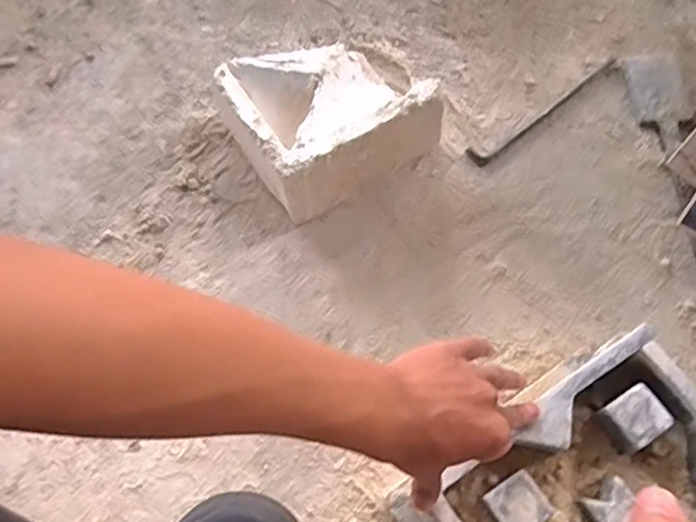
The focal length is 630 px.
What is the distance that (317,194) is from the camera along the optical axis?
26.59 inches

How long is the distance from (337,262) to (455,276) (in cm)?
12.8

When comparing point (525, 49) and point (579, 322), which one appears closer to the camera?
point (579, 322)

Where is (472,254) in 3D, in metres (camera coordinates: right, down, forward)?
(0.136, -0.007, 0.684)

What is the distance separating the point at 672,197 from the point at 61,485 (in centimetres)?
70.4

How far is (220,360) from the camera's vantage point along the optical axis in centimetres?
25.9

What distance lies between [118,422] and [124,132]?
0.610m

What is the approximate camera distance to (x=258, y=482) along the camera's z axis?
0.595 metres

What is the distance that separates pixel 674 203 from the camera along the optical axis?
2.300 feet

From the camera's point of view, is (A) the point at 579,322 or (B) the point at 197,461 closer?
(B) the point at 197,461

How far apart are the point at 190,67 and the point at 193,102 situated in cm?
5.7

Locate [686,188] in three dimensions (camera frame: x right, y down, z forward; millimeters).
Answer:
(375, -80, 695)

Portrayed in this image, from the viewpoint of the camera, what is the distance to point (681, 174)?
69.8cm

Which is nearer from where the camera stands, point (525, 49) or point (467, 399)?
point (467, 399)

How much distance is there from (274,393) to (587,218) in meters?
0.525

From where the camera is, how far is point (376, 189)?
0.715 m

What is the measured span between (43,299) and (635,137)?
0.705 metres

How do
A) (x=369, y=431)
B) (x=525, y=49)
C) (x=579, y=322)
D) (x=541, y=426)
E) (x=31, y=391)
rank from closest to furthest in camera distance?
1. (x=31, y=391)
2. (x=369, y=431)
3. (x=541, y=426)
4. (x=579, y=322)
5. (x=525, y=49)

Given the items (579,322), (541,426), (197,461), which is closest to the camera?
(541,426)

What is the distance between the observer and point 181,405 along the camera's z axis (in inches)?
9.78

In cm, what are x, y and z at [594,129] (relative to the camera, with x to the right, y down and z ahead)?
(29.1, -15.5, 74.1)

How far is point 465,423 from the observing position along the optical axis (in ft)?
1.287

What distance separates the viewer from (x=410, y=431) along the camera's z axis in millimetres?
366
